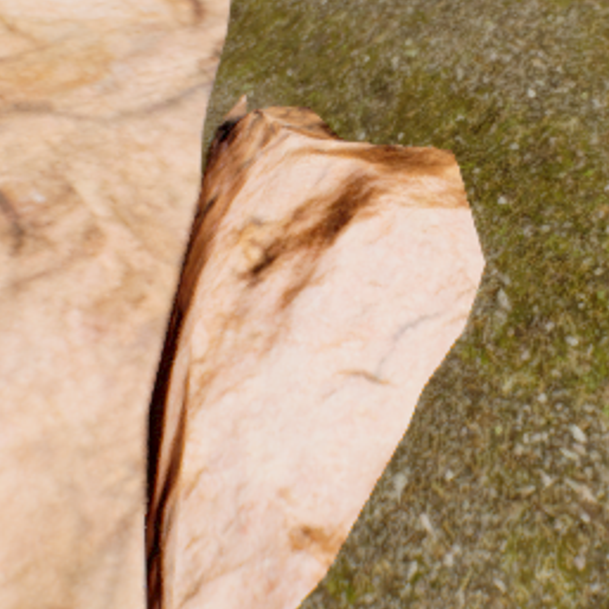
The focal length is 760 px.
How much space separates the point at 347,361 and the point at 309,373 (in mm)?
225

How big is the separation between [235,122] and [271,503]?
3731mm

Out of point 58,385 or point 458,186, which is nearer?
point 458,186

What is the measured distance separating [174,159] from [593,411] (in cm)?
452

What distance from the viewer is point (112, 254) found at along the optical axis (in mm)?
6361

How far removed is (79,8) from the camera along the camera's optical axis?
8.07 m

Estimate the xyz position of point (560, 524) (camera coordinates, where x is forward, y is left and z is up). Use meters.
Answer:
(3.66, -1.22, -1.02)

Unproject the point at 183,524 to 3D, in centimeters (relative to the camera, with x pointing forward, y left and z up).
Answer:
(458, 58, -111)

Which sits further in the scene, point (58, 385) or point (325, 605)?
point (58, 385)

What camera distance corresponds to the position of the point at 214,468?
182 inches

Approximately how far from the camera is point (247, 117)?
6.43m

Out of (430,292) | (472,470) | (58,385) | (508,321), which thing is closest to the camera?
(472,470)

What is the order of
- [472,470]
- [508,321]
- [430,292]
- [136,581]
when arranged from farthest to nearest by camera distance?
[136,581], [430,292], [508,321], [472,470]

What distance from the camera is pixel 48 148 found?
6959 mm

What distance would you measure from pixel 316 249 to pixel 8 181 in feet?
10.1

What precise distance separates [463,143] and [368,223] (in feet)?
3.15

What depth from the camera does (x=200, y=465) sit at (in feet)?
15.3

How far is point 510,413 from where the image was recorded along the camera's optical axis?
13.1ft

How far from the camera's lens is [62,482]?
17.4ft

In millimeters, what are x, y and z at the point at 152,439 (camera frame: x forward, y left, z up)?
(5289, 874, -775)

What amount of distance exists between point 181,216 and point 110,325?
113 centimetres

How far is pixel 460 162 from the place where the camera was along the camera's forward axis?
5.11 m
